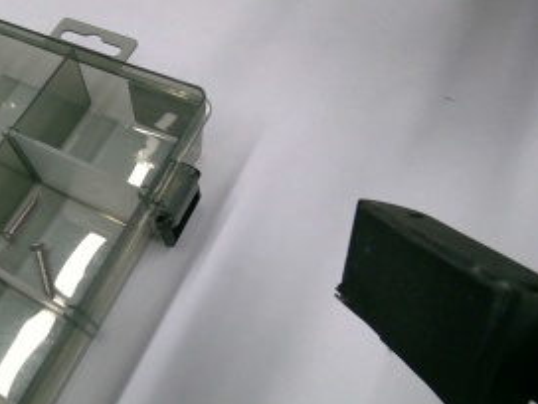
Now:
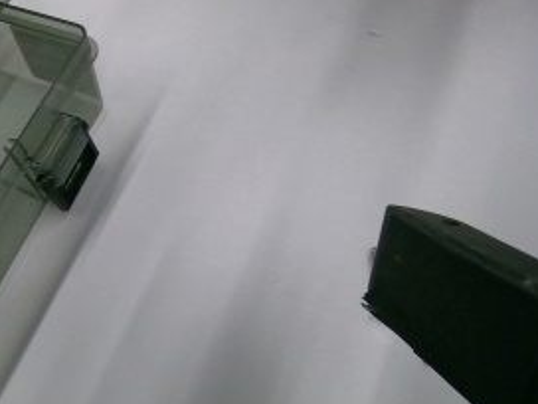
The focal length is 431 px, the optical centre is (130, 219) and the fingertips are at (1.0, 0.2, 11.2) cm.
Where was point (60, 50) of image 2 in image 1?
[172, 105]
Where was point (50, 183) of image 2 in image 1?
[169, 223]
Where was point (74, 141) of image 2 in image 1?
[190, 188]
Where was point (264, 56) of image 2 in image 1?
[348, 113]
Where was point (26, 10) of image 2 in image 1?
[145, 70]
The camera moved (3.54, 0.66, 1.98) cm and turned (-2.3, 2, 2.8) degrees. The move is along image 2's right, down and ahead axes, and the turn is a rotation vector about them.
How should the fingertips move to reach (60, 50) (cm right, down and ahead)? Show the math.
Same point in image 1: (172, 105)
Lens distortion: small
With the camera's turn undone = (172, 105) rotated by (2.3, -2, -2.8) degrees = (151, 85)
Shift in x = 151 - 60 = 91 px
Pixels from centre = 151 - 130 = 21 px
Depth = (focal length * move right - pixels from centre * move ahead) / shift = (431 * 3.54 - 21 * 1.98) / 91 = (1525.74 - 41.58) / 91 = 1484.16 / 91 = 16.3 cm
Right of the camera = (x - centre x) * depth / focal length = (60 - 130) * 16.3 / 431 = -2.6 cm
Down from the camera = (y - centre y) * depth / focal length = (50 - 219) * 16.3 / 431 = -6.4 cm
Offset = (right, down, depth) - fingertips = (-2.6, -6.4, 16.3) - (1.0, 0.2, 11.2) = (-3.6, -6.6, 5.1) cm
Between the fingers? no
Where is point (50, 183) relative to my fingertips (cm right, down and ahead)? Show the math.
Same point in image 1: (169, 223)
Lens distortion: small
With the camera's turn undone = (169, 223) rotated by (2.3, -2, -2.8) degrees = (154, 204)
Shift in x = 154 - 50 = 104 px
Pixels from centre = 154 - 130 = 24 px
Depth = (focal length * move right - pixels from centre * move ahead) / shift = (431 * 3.54 - 24 * 1.98) / 104 = (1525.74 - 47.52) / 104 = 1478.22 / 104 = 14.2 cm
Right of the camera = (x - centre x) * depth / focal length = (50 - 130) * 14.2 / 431 = -2.6 cm
Down from the camera = (y - centre y) * depth / focal length = (183 - 219) * 14.2 / 431 = -1.2 cm
Offset = (right, down, depth) - fingertips = (-2.6, -1.2, 14.2) - (1.0, 0.2, 11.2) = (-3.6, -1.4, 3.0) cm
Between the fingers? no
